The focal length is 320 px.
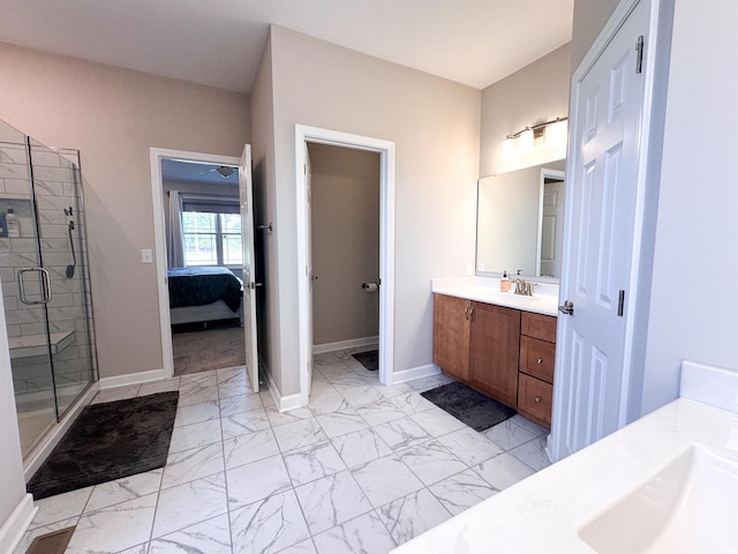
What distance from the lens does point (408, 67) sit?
263cm

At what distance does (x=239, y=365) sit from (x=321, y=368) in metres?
0.87

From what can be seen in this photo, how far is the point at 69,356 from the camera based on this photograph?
2469 millimetres

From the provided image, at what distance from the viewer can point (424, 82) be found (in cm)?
273

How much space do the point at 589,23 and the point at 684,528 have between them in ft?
6.08

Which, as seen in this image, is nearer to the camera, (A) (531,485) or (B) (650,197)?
(A) (531,485)

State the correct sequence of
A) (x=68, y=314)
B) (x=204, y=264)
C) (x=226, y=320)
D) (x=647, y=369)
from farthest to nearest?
1. (x=204, y=264)
2. (x=226, y=320)
3. (x=68, y=314)
4. (x=647, y=369)

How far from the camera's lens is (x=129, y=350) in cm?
285

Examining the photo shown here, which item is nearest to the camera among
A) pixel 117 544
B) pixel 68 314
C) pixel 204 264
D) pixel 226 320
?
pixel 117 544

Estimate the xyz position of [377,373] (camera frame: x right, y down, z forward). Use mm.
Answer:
(83, 921, 3082)

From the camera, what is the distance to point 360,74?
2.44 meters

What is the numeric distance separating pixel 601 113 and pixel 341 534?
6.76 ft

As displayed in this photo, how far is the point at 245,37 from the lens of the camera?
2268 millimetres

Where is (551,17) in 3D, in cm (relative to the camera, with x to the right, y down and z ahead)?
(117, -166, 206)

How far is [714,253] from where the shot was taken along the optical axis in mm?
774

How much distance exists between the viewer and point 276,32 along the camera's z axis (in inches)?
83.6

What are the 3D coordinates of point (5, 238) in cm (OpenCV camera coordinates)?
(-227, -24, 201)

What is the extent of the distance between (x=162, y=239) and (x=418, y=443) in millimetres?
2704

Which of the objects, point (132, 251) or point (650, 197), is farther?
point (132, 251)

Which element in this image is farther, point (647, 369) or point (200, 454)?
point (200, 454)

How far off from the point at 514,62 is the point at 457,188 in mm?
1040

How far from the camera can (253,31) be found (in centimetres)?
220

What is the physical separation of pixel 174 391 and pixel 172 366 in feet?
1.30
